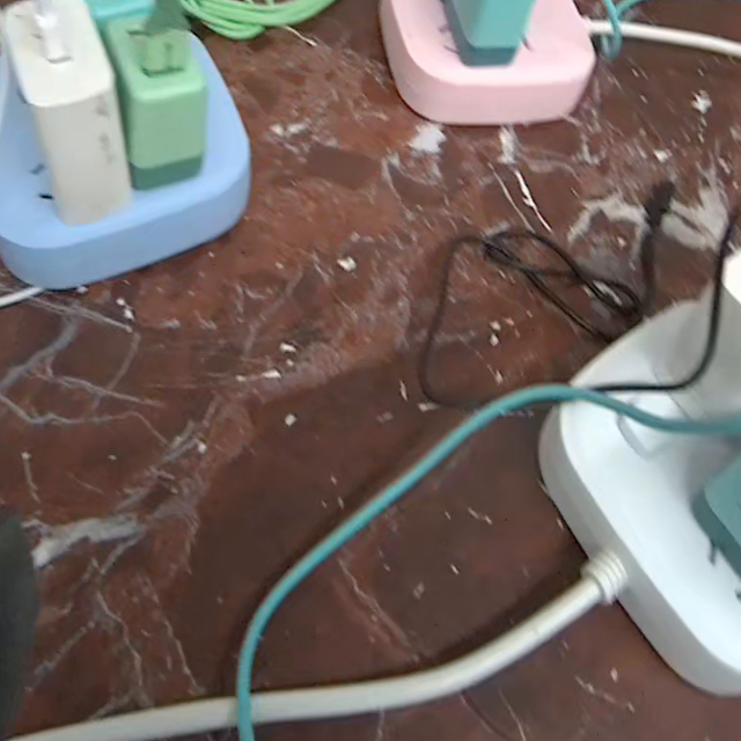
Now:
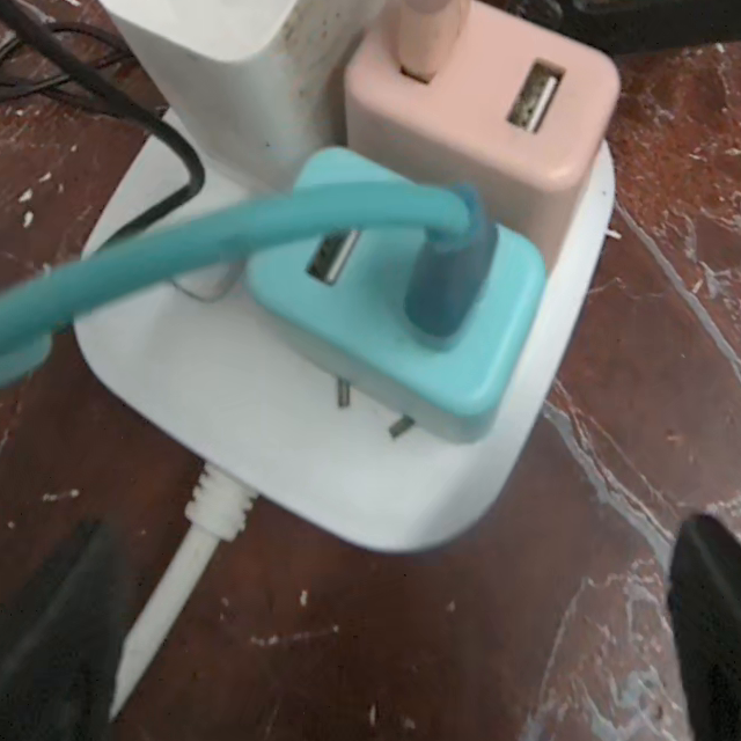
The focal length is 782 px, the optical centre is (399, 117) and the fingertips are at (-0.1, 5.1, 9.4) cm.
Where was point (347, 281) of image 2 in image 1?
out of view
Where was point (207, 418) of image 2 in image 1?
[628, 521]
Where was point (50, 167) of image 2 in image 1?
[513, 317]
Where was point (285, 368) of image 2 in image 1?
[682, 519]
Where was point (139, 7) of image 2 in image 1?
out of view
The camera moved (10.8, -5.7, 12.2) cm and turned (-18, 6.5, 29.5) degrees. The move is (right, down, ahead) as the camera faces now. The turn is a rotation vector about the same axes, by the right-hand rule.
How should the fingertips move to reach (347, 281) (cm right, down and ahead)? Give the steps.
Match in image 1: out of view, so can't triangulate
Depth by eye ≈ 11.1 cm
Right of the camera = (x − centre x) × depth ÷ focal length = (347 − 399) × 11.1 ÷ 782 = -0.7 cm
Down from the camera = (y − centre y) × depth ÷ focal length = (281 − 117) × 11.1 ÷ 782 = 2.3 cm
From the fingertips = (right, down, depth) − fingertips = (-0.7, 2.3, 11.1) − (-0.1, 5.1, 9.4) = (-0.6, -2.8, 1.7) cm
Would the fingertips close on that exact spot? no
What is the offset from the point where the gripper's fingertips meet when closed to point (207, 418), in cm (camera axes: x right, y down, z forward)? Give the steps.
Match in image 1: (628, 521)
Lens distortion: small
Without the rotation = (628, 521) rotated by (18, -6.5, -29.5) degrees = (615, 126)
Shift in x = 615 − 207 = 408 px
Pixels from centre = 615 − 399 = 216 px
Depth = (focal length × move right − pixels from centre × move ahead) ÷ shift = (782 × 10.8 − 216 × 12.2) ÷ 408 = (8445.6 − 2635.2) ÷ 408 = 5810.4 ÷ 408 = 14.2 cm
Right of the camera ≈ -3.5 cm
Down from the camera ≈ 5.1 cm
From the fingertips = (right, down, depth) − fingertips = (-3.5, 5.1, 14.2) − (-0.1, 5.1, 9.4) = (-3.4, 0.0, 4.8) cm
Would the fingertips close on that exact spot? no
